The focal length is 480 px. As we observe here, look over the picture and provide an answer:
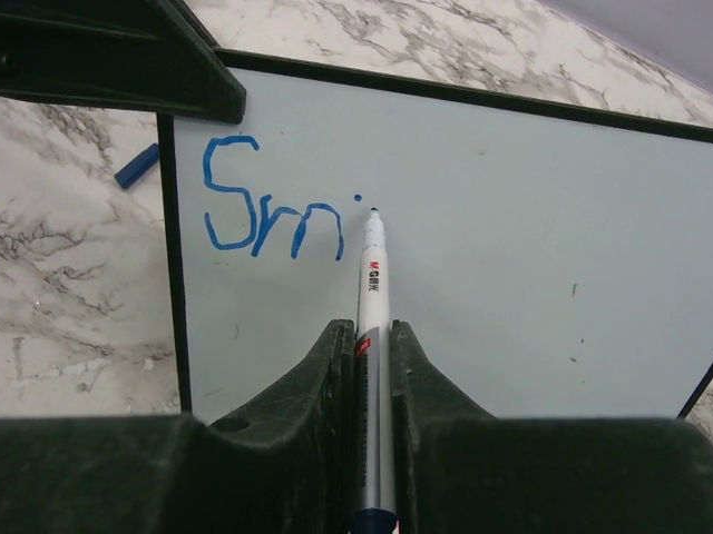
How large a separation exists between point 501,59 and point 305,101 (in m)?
0.370

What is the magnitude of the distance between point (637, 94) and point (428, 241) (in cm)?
42.3

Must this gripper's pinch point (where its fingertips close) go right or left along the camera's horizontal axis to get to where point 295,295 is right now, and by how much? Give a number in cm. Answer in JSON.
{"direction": "left", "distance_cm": 3.4}

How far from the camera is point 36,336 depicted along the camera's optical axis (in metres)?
0.309

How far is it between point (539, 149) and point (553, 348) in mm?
112

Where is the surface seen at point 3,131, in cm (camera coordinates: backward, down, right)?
(-36.2, -9.7, -25.1)

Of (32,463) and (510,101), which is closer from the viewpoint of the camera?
(32,463)

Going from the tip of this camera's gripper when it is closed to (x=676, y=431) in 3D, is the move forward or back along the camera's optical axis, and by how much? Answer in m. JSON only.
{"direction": "back", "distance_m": 0.116}

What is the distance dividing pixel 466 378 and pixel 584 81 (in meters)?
0.383

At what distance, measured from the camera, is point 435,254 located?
218 millimetres

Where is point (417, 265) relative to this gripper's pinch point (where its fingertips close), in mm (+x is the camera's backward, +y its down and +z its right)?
(-73, -21, 22)

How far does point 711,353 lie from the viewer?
0.255 m

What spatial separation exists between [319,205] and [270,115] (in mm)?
41

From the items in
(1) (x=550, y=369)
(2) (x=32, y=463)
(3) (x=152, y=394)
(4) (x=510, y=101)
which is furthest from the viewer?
(3) (x=152, y=394)

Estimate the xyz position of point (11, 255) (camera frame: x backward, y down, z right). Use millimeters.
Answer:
(-327, -8, -222)

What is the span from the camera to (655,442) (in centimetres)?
3.2

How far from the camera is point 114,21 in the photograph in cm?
15.7

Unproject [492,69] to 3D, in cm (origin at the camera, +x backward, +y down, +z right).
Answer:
(-47.1, -19.6, 13.6)

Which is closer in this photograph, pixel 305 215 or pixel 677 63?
pixel 305 215

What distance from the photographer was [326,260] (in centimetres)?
21.9

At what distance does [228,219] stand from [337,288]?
0.057 m

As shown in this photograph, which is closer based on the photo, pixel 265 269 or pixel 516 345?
pixel 265 269

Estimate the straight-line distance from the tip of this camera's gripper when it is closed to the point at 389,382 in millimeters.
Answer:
50

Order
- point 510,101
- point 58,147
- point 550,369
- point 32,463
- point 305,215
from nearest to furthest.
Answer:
point 32,463, point 510,101, point 305,215, point 550,369, point 58,147

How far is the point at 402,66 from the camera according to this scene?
452mm

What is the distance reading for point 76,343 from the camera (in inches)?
12.24

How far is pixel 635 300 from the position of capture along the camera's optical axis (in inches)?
9.28
